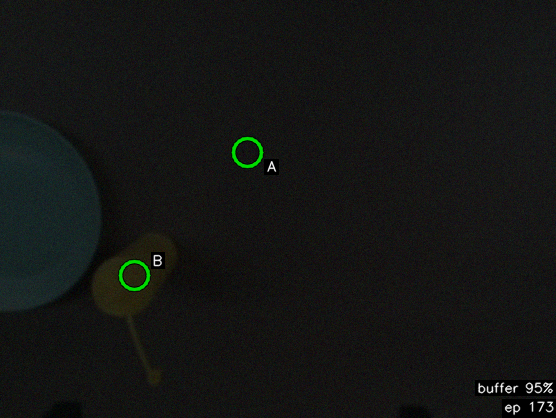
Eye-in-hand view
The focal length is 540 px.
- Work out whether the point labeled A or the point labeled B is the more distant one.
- The point labeled A.
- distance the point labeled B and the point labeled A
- 7 inches.
